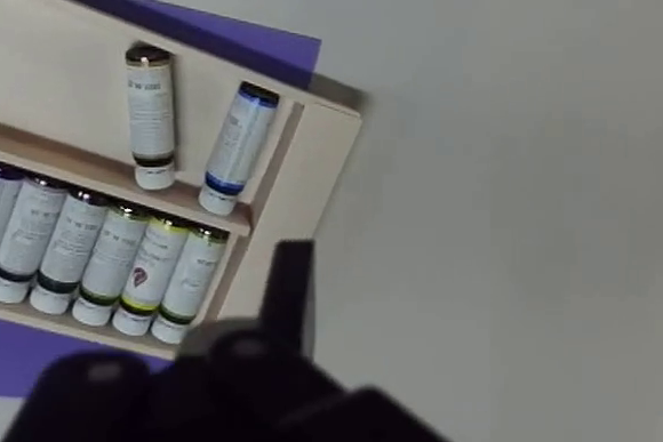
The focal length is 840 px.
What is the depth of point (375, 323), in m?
0.584
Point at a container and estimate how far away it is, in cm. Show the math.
Position in the image: (253, 106)
Edge pixels: (210, 211), (262, 88)
Size in the image = sqrt((262 - 210)^2 + (211 - 88)^2) = 134 px
True size ≈ 7.9 cm
Depth = focal length * true size / size in the image = 840 * 7.9 / 134 = 49.5 cm
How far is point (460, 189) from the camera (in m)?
0.565
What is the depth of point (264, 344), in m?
0.118
